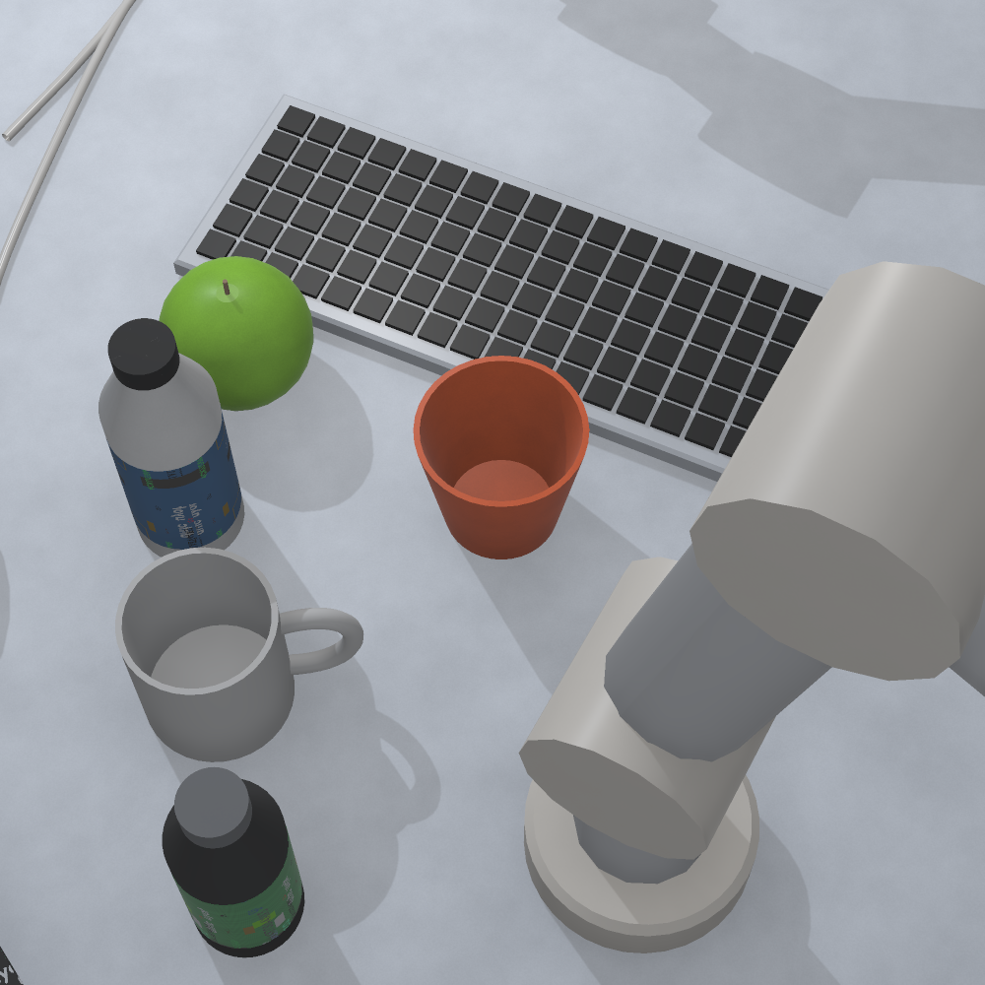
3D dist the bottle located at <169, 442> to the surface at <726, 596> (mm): 390
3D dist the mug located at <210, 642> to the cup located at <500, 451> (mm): 177
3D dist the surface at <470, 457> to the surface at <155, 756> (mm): 219
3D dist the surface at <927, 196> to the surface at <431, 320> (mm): 292
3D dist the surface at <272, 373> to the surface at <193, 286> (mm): 59
